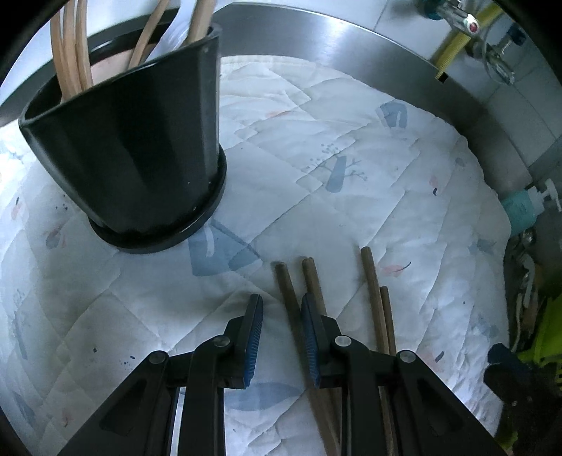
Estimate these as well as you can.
What distance is pixel (378, 289) from the camera at in millimeters? 138
How much farther from the viewer is pixel (354, 191) than pixel (187, 166) in millimeters? 82
Is it pixel (106, 195) or pixel (325, 95) that's closer to the camera? pixel (106, 195)
how far away is pixel (378, 289) from pixel (354, 191)
[millimeters] 83
Of pixel (350, 243) and pixel (264, 95), which lies nearer to the camera? pixel (350, 243)
From pixel (325, 95), how far is pixel (264, 95) in millimeters? 65
